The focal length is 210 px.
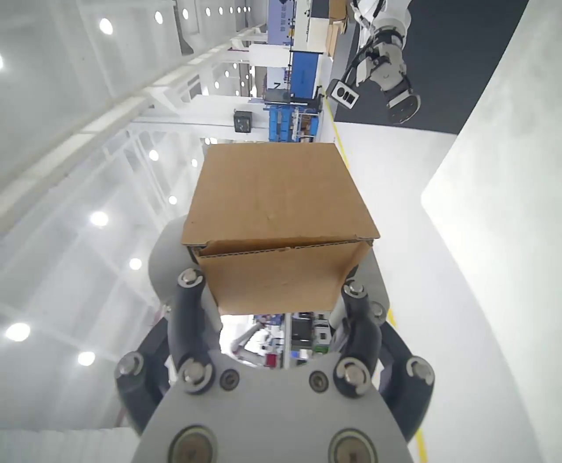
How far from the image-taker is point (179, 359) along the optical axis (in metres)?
0.065

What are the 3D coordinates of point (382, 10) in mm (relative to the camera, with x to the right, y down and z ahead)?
(202, -419, 352)

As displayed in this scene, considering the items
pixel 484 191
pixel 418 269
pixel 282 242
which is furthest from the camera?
pixel 418 269

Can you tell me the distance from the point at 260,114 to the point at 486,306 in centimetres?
772.9

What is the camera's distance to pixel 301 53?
19.492ft

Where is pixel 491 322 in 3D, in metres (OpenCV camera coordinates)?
(0.477, 0.193, 0.422)

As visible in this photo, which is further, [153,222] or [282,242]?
[153,222]

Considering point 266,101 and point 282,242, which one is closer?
point 282,242

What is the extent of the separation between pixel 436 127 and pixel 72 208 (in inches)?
254.87

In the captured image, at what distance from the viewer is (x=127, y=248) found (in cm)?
602.1

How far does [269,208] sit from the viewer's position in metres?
0.096

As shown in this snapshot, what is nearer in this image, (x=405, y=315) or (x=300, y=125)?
(x=405, y=315)

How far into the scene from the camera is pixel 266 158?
0.395 feet

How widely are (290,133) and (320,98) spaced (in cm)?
140.7

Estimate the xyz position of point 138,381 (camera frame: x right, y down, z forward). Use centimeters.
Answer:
(-4.5, 4.9, 6.6)

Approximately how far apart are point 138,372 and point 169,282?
0.106 feet

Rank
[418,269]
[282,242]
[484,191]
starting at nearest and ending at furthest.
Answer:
1. [282,242]
2. [484,191]
3. [418,269]

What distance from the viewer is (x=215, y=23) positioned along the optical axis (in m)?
7.047

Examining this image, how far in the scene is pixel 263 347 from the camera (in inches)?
137.98

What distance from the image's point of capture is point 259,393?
5.4cm

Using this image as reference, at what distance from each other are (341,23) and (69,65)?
544.4 centimetres

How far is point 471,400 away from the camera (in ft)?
3.491

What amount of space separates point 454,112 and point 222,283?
4.737ft
